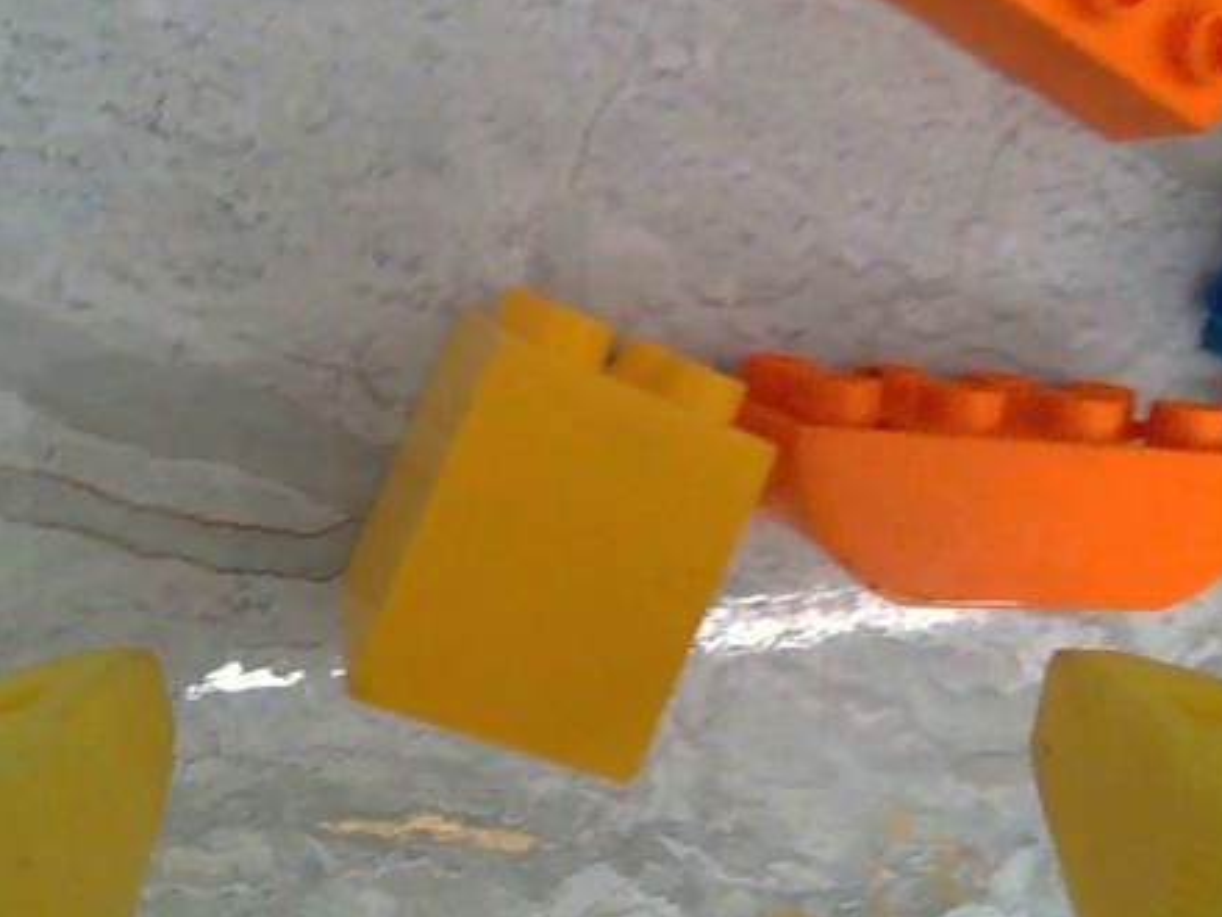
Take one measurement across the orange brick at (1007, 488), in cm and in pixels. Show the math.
Actual size ≈ 2.7 cm
Opposite edges: (997, 603), (1017, 379)
Apparent size = √((1017 − 997)² + (603 − 379)²) = 225 px
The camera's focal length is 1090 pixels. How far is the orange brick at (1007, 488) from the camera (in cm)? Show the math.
Distance from the camera = focal length × actual size / apparent size = 1090 × 2.7 / 225 = 13.1 cm
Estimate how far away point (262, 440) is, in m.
0.131
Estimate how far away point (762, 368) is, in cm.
13.1
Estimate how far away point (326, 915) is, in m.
0.137
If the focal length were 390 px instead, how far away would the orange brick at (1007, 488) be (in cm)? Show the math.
Distance from the camera = focal length × actual size / apparent size = 390 × 2.7 / 225 = 4.7 cm
